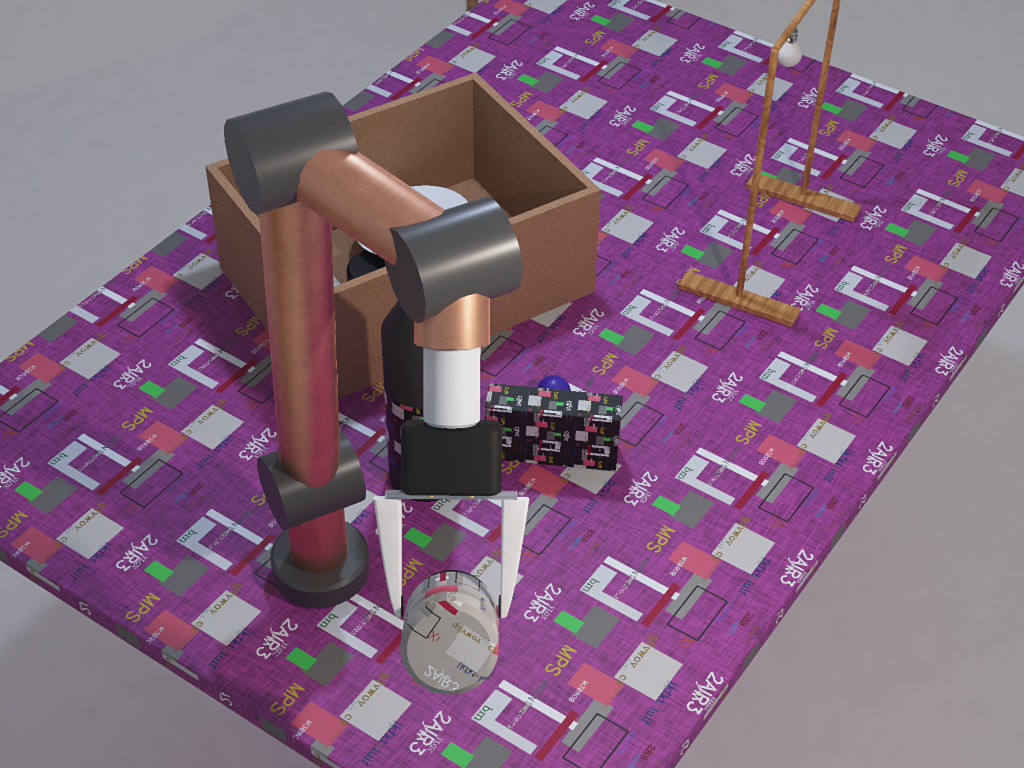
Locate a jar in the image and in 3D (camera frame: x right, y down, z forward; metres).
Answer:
[450,633], at (-0.051, 0.207, 1.372)

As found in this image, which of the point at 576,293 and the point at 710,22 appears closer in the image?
the point at 576,293

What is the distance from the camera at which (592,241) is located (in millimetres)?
2119

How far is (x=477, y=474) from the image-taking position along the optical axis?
1385 mm

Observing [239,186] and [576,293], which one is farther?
[576,293]

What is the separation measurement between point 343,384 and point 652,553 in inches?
17.34

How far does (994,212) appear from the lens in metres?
2.315

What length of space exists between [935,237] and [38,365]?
120.5 centimetres

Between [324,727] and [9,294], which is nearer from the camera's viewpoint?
[324,727]

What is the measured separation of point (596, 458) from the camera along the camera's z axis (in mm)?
1945

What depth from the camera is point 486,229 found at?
134.3 centimetres

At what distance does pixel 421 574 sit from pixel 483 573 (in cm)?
6.9

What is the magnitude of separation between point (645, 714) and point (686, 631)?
118 millimetres

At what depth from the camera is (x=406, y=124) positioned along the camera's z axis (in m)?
2.218

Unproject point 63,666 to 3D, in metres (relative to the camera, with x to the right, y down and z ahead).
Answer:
(-0.730, 0.460, 2.696)

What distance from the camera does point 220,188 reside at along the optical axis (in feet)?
6.788

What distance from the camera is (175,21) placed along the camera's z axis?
4.054 metres

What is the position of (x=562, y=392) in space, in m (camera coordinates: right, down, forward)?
(0.059, 0.010, 1.927)
